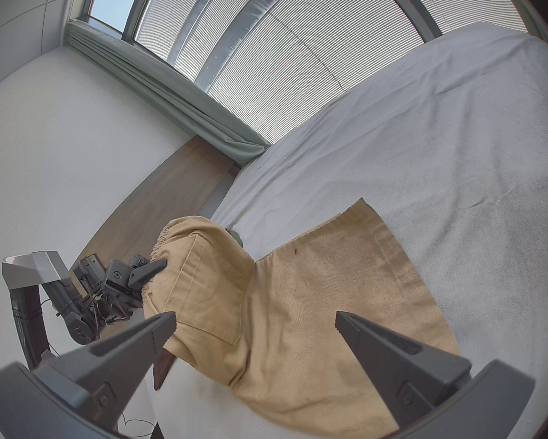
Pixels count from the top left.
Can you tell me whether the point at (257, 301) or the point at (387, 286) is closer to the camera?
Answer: point at (387, 286)
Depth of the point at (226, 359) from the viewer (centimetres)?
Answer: 18.1
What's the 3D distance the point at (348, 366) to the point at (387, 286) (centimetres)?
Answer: 8.9
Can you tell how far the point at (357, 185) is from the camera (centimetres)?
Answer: 29.4
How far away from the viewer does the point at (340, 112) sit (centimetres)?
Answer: 62.2
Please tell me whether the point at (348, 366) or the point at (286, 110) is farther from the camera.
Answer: point at (286, 110)
